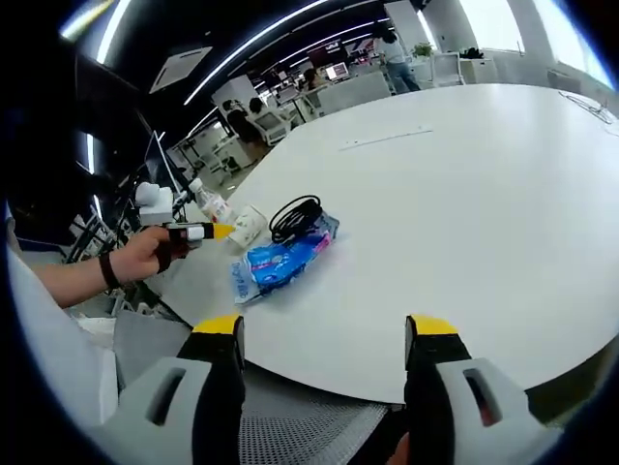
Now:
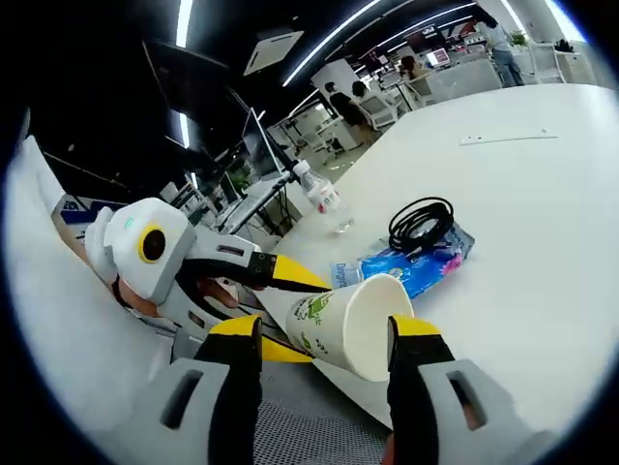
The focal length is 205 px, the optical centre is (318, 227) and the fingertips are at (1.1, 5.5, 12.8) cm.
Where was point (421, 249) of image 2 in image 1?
[294, 236]
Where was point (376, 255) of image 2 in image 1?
[260, 247]
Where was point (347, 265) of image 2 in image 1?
[240, 263]
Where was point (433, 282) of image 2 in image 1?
[308, 261]
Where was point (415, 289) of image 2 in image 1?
[292, 268]
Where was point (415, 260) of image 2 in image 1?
[291, 246]
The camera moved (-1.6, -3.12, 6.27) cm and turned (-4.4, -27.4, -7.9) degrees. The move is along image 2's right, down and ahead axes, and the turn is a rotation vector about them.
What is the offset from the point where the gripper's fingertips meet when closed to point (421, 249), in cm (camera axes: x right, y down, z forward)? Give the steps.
In image 1: (294, 236)
Lens distortion: too large to triangulate
Estimated depth ≈ 22.6 cm
Right of the camera ≈ 12.5 cm
Down from the camera ≈ 2.7 cm
From the fingertips = (right, down, depth) - fingertips = (12.5, 2.7, 22.6) - (1.1, 5.5, 12.8) = (11.4, -2.8, 9.8) cm
Between the fingers? no
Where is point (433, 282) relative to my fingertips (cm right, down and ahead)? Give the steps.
In image 1: (308, 261)
Lens distortion: too large to triangulate
Estimated depth ≈ 19.4 cm
Right of the camera ≈ 12.7 cm
Down from the camera ≈ 6.1 cm
From the fingertips = (right, down, depth) - fingertips = (12.7, 6.1, 19.4) - (1.1, 5.5, 12.8) = (11.6, 0.6, 6.6) cm
Between the fingers? no
